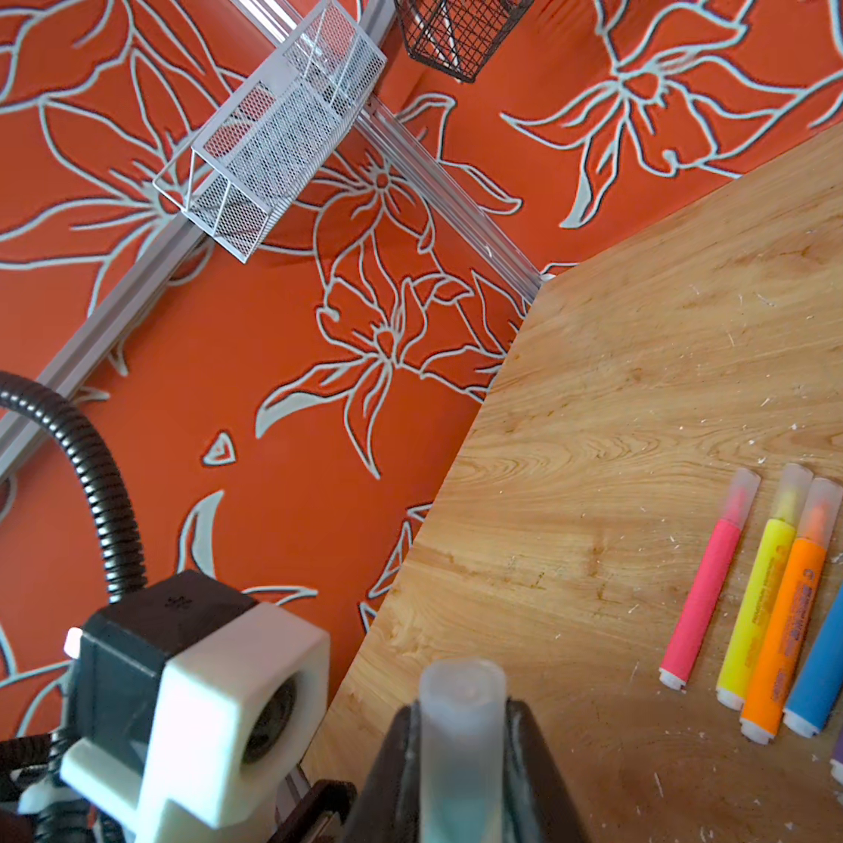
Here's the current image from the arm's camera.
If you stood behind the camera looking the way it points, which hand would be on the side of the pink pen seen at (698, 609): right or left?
Right.

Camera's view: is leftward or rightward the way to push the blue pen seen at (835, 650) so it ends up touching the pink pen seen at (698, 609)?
Leftward.

